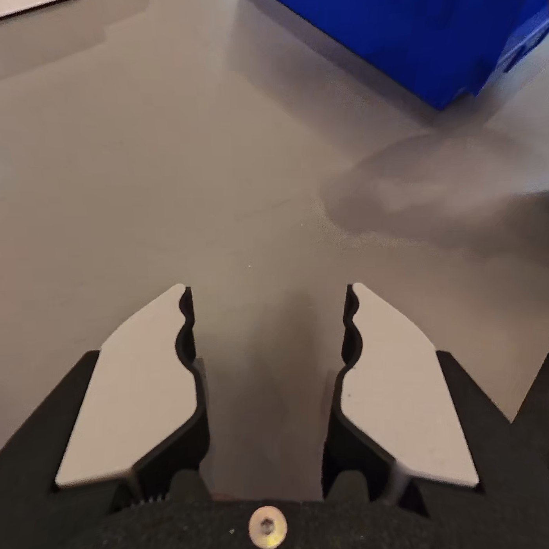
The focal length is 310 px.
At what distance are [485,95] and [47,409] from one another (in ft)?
1.40

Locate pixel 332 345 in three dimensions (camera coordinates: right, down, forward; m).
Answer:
(0.035, 0.045, 0.186)

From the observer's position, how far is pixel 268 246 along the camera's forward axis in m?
0.21

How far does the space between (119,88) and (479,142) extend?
311 mm

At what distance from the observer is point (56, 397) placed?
72 millimetres

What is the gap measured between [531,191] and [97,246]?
34.1 centimetres

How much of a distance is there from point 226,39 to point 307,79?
86 mm

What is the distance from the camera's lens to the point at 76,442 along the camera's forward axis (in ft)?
0.20

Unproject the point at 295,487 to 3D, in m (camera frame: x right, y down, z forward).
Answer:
(0.010, 0.108, 0.146)

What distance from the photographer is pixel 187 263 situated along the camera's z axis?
7.87 inches

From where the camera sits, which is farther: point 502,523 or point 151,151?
point 151,151

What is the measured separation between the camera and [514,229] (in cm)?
25.4

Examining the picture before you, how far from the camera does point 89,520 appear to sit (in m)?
0.05

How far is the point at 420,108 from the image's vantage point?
1.025 ft

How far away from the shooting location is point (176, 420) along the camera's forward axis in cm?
6.6

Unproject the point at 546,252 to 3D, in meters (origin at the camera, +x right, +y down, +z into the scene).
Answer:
(0.209, -0.015, 0.247)

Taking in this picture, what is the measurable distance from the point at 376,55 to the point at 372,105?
0.191 feet

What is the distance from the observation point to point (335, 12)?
0.33 meters

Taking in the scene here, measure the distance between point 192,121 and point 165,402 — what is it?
24.5 centimetres
